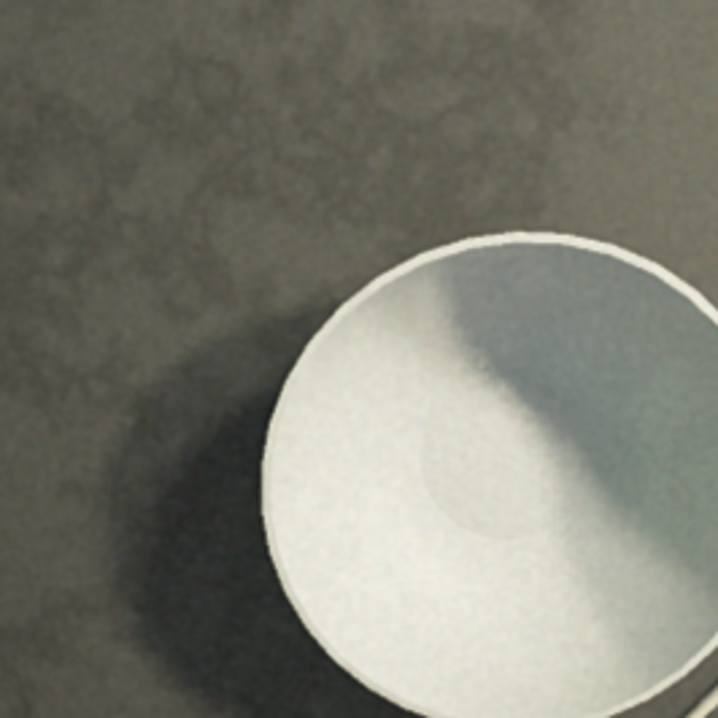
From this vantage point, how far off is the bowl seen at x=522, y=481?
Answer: Approx. 38.5 centimetres.
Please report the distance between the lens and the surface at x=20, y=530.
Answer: Approx. 41.3 centimetres.
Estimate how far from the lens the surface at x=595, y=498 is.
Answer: Approx. 38.2 centimetres.
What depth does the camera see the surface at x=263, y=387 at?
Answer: Approx. 39.3 centimetres.
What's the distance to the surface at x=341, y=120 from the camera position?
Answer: Approx. 37.5 centimetres.
